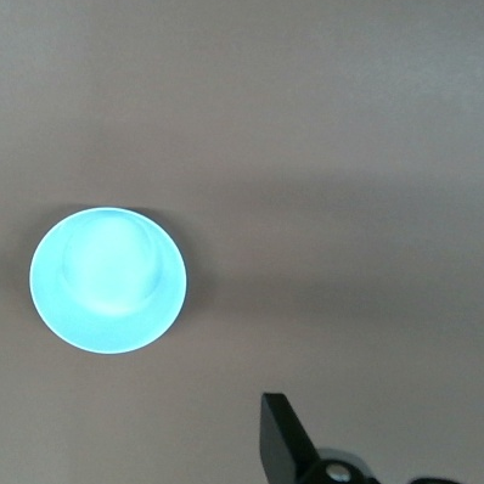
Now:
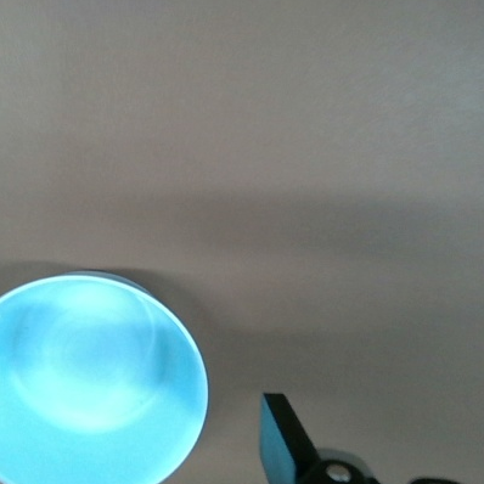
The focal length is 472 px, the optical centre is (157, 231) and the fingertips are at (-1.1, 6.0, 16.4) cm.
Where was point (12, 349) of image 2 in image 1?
[61, 261]
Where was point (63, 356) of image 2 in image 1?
[94, 265]
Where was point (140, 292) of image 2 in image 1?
[147, 222]
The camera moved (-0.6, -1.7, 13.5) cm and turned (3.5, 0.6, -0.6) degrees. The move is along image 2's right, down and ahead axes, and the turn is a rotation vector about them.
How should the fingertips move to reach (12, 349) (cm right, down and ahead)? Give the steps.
Match in image 1: (61, 261)
Lens distortion: small
Corrected for the turn = (61, 261) rotated by (-3.5, -0.6, 0.6) degrees = (55, 289)
Parallax in y = 289 - 349 = -60 px
Pixels from centre = 289 - 231 = 58 px
Depth = (focal length * move down - pixels from centre * move ahead) / parallax = (472 * (-1.7) - 58 * 13.5) / (-60) = (-802.4 - 783) / (-60) = -1585.4 / (-60) = 26.4 cm
Right of the camera = (x - centre x) * depth / focal length = (12 - 157) * 26.4 / 472 = -8.1 cm
Down from the camera = (y - centre y) * depth / focal length = (349 - 231) * 26.4 / 472 = 6.6 cm
From the fingertips = (right, down, depth) - fingertips = (-8.1, 6.6, 26.4) - (-1.1, 6.0, 16.4) = (-7.0, 0.6, 10.0) cm
Is that point where the fingertips would close? no
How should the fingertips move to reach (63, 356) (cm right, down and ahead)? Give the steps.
Match in image 1: (94, 265)
Lens distortion: small
Corrected for the turn = (94, 265) rotated by (-3.5, -0.6, 0.6) degrees = (88, 294)
Parallax in y = 294 - 356 = -62 px
Pixels from centre = 294 - 231 = 63 px
Depth = (focal length * move down - pixels from centre * move ahead) / parallax = (472 * (-1.7) - 63 * 13.5) / (-62) = (-802.4 - 850.5) / (-62) = -1652.9 / (-62) = 26.7 cm
Right of the camera = (x - centre x) * depth / focal length = (63 - 157) * 26.7 / 472 = -5.3 cm
Down from the camera = (y - centre y) * depth / focal length = (356 - 231) * 26.7 / 472 = 7.1 cm
From the fingertips = (right, down, depth) - fingertips = (-5.3, 7.1, 26.7) - (-1.1, 6.0, 16.4) = (-4.2, 1.1, 10.3) cm
Is that point where the fingertips would close? no
